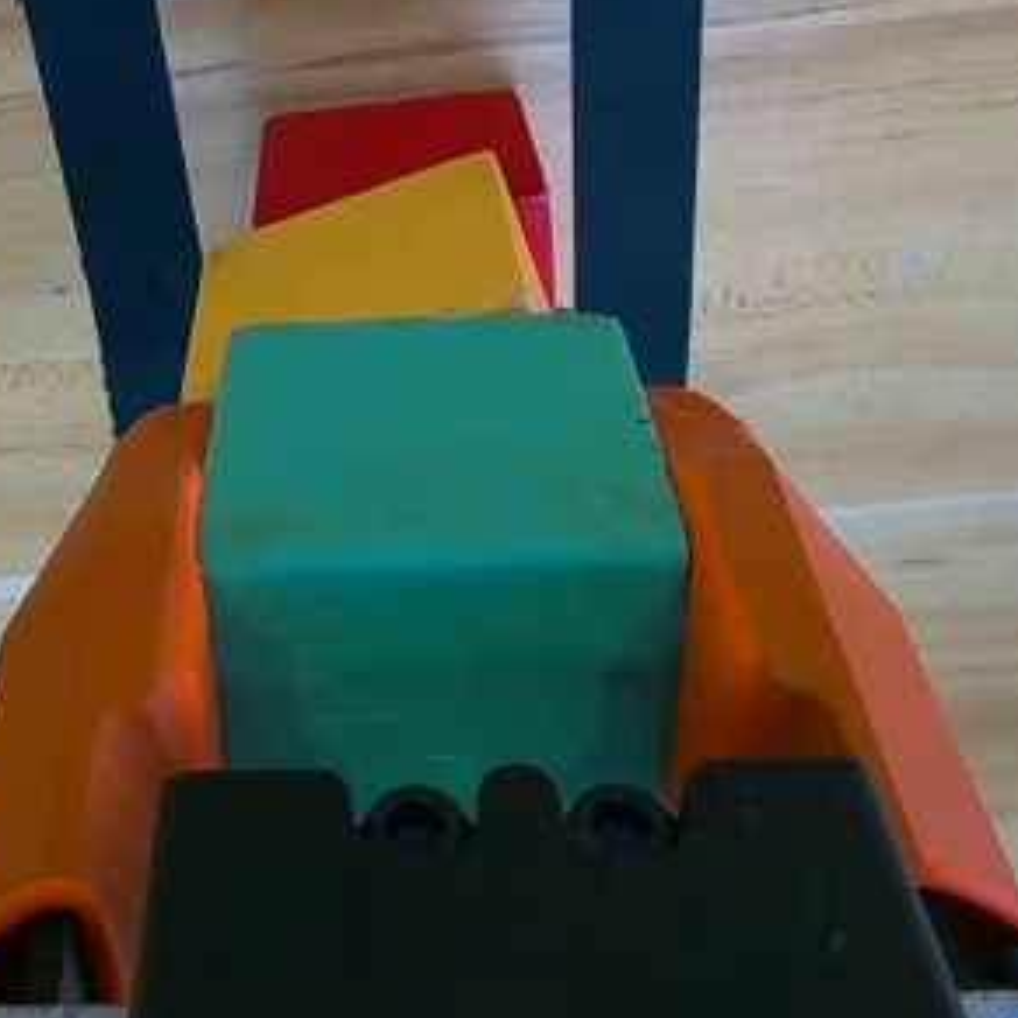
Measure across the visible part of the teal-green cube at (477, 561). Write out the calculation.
True size ≈ 3.8 cm
Edge pixels: (205, 572), (687, 553)
Apparent size = sqrt((687 - 205)^2 + (572 - 553)^2) = 482 px
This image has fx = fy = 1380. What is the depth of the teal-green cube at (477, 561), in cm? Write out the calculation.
Distance = focal length * true size / apparent size = 1380 * 3.8 / 482 = 10.9 cm
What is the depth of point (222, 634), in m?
0.11
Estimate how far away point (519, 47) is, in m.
0.21
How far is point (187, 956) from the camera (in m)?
0.07
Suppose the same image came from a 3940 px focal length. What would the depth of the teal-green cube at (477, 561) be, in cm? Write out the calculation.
Distance = focal length * true size / apparent size = 3940 * 3.8 / 482 = 31.1 cm
